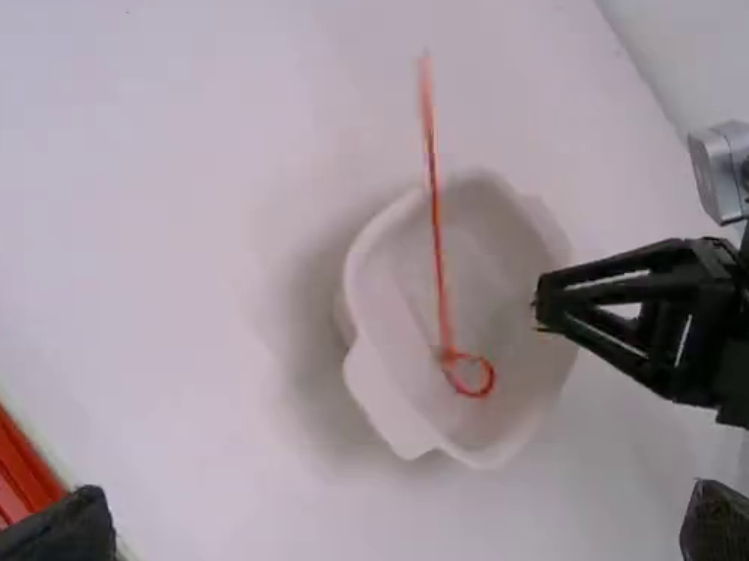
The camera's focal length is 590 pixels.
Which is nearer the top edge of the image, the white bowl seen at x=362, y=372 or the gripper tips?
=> the white bowl seen at x=362, y=372
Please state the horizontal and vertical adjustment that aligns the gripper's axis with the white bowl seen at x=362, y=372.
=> left by 16 millimetres, down by 73 millimetres
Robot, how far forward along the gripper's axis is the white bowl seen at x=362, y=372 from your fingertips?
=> 155 millimetres
